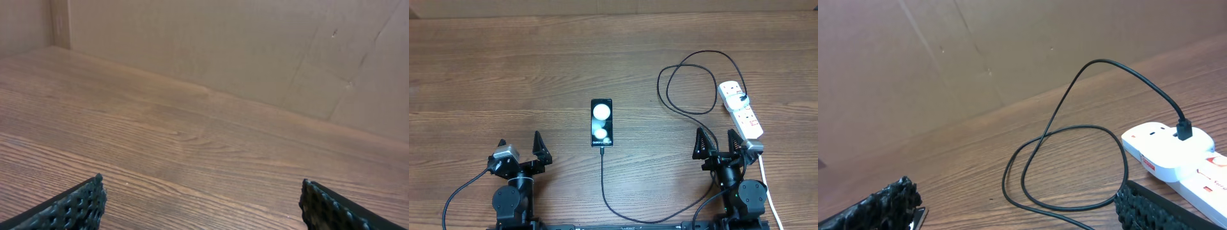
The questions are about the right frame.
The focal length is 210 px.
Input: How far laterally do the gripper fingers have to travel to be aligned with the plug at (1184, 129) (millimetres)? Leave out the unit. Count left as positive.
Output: -174
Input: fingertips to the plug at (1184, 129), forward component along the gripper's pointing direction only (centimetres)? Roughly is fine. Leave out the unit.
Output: 12
